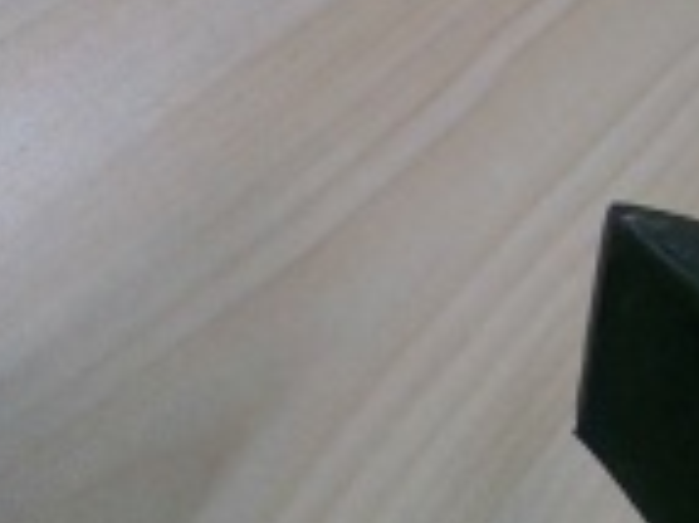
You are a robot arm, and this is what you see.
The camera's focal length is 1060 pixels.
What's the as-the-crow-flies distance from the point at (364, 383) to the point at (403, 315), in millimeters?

Close to 12 mm.

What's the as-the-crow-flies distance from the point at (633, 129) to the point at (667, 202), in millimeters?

Close to 13 mm.

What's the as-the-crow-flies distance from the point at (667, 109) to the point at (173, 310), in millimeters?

Close to 97 mm.

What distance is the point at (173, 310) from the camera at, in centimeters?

Around 14 cm.

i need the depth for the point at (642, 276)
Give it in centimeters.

Close to 9 cm.

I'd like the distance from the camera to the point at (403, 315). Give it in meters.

I'd say 0.15 m.

